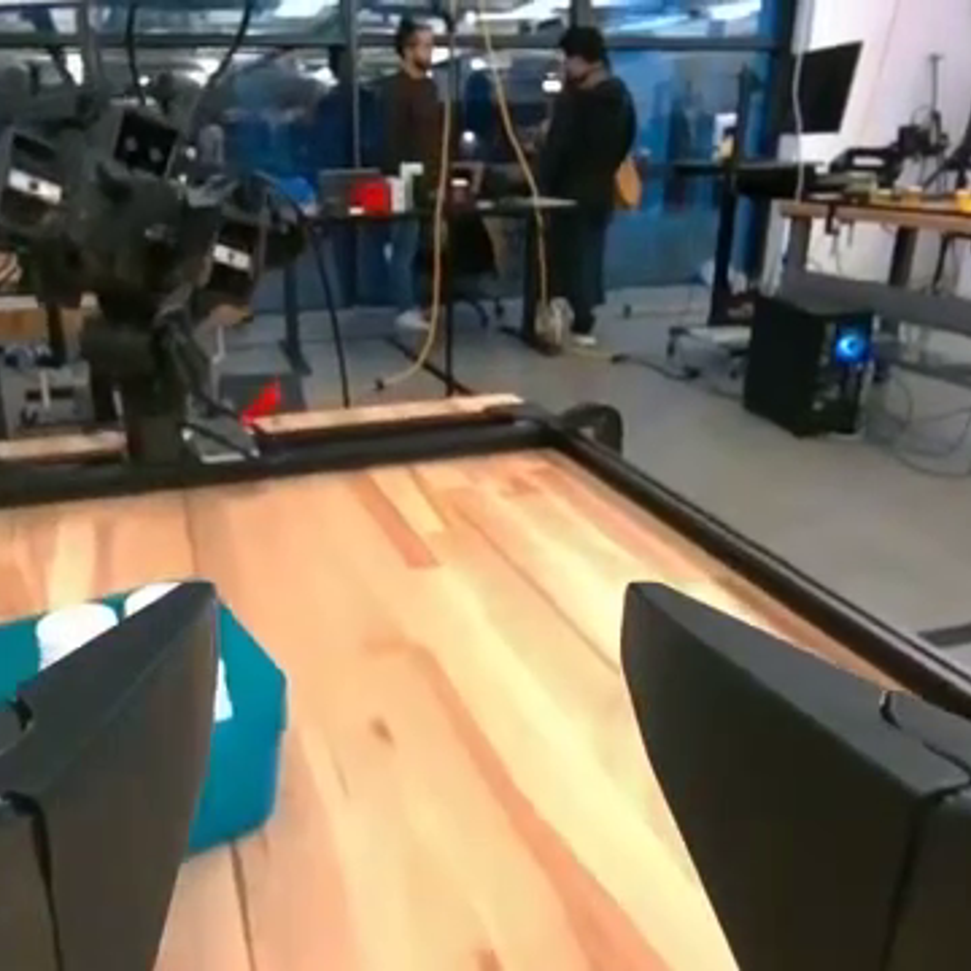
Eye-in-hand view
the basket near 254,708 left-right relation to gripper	left
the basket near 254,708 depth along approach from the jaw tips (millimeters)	210
